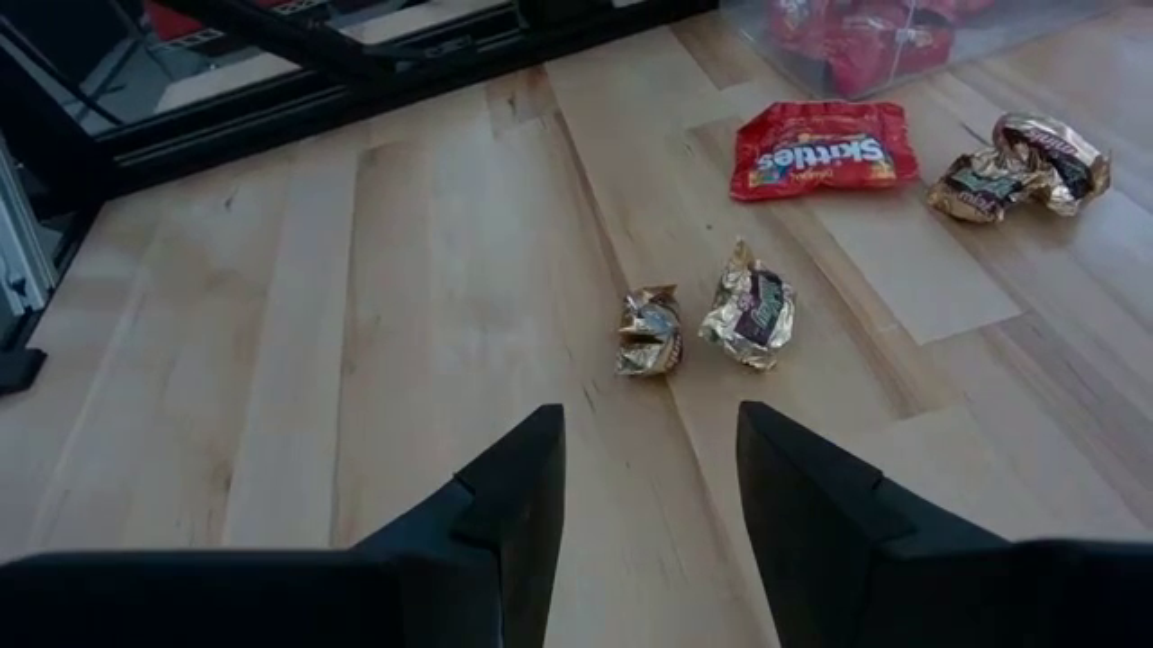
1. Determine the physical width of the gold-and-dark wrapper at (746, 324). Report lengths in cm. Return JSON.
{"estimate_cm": 3.1}
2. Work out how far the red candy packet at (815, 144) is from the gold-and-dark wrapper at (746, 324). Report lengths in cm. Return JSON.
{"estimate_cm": 12.1}
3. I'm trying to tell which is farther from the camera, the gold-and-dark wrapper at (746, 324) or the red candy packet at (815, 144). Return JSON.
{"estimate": "red candy packet"}
